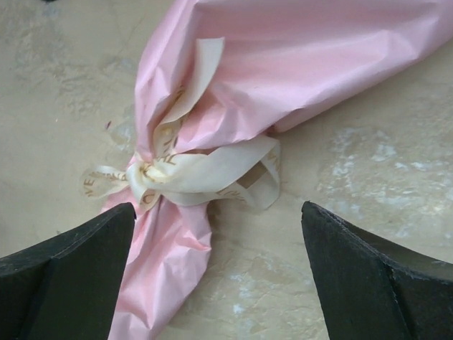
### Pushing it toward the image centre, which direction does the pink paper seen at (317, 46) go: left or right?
left

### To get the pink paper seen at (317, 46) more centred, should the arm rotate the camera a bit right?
yes

